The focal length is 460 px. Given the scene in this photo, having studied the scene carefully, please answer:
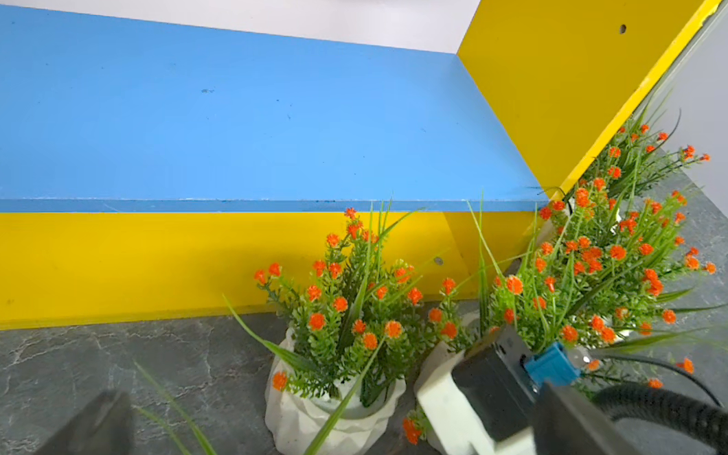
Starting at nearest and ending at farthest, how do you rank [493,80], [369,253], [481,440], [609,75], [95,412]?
[95,412] → [481,440] → [369,253] → [609,75] → [493,80]

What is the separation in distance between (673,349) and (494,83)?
13.01 inches

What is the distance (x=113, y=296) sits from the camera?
37.3 centimetres

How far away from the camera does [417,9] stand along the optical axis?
25.78 inches

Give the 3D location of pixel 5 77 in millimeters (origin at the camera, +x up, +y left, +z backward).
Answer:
(100, 257, -297)

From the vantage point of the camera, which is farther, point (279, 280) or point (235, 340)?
point (235, 340)

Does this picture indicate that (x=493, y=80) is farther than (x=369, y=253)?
Yes

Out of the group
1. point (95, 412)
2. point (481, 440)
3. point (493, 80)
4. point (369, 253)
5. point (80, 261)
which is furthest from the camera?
point (493, 80)

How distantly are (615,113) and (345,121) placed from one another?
0.19 m

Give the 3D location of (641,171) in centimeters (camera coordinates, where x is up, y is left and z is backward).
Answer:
(5.2, -25.4, -45.0)

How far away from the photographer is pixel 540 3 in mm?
385

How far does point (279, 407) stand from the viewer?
326mm

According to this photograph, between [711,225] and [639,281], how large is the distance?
491mm

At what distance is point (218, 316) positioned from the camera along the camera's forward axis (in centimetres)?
40.1

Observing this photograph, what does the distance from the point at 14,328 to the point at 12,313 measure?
0.43 inches

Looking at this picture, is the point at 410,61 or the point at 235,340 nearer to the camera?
the point at 235,340

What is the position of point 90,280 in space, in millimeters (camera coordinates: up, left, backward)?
(-40, 228, -373)

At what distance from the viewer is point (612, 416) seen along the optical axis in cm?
19.6

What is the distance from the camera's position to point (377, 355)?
0.29m

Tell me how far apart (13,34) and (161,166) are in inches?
6.95

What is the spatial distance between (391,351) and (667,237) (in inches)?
9.58

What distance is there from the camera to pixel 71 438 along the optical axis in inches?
3.33

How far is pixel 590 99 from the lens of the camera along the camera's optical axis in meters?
0.35
